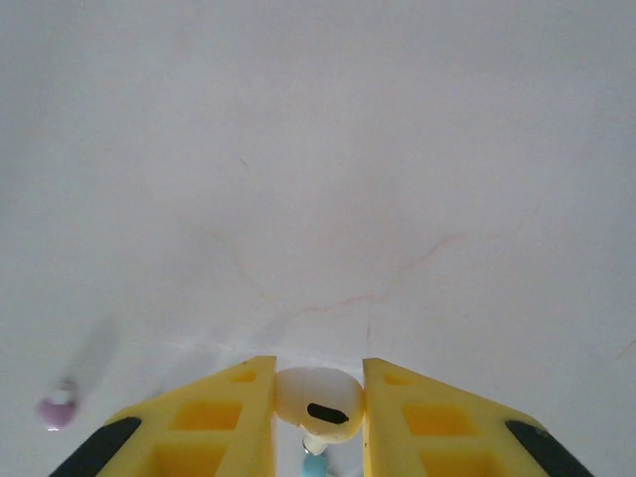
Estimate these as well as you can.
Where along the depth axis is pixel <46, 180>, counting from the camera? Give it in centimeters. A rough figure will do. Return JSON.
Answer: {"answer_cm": 22}
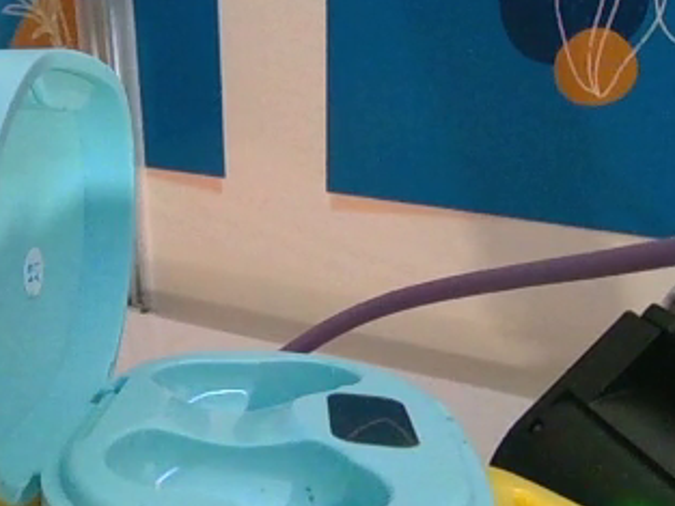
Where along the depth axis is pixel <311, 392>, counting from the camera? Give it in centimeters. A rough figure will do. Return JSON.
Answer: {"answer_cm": 10}
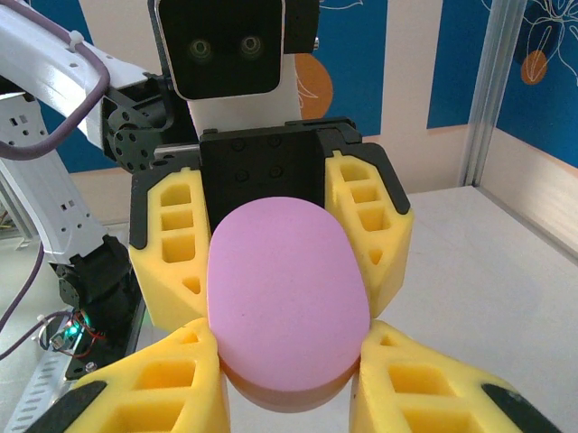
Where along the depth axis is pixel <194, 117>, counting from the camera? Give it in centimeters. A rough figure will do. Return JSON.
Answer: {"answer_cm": 16}
